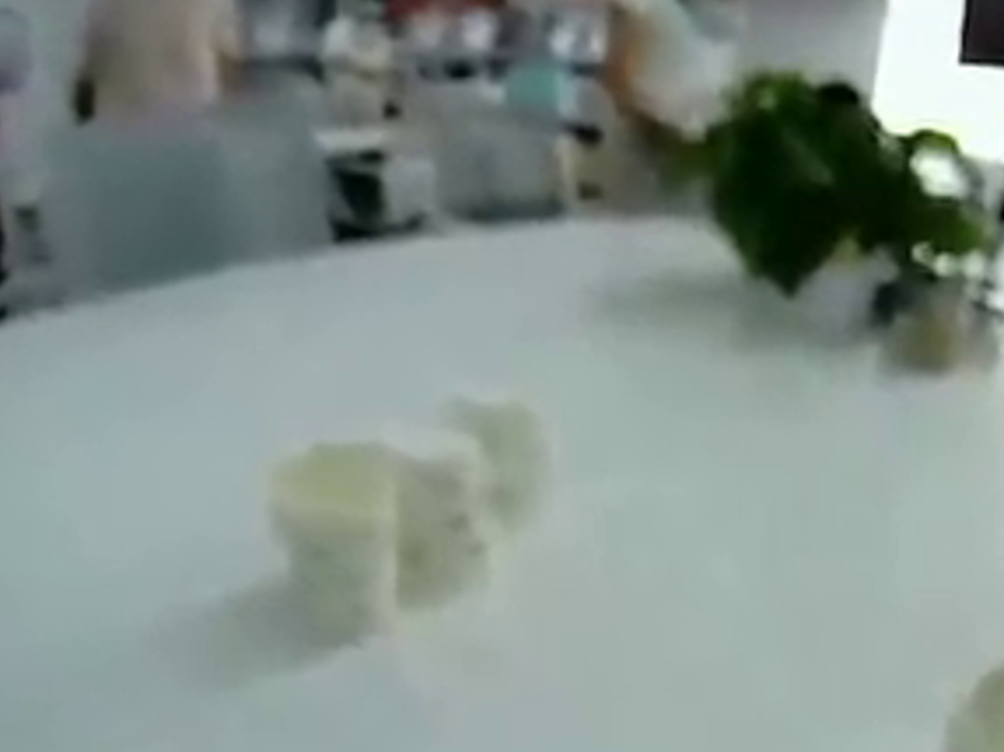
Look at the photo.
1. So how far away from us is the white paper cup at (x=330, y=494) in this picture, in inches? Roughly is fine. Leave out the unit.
14
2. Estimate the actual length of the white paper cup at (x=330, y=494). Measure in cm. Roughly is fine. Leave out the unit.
10
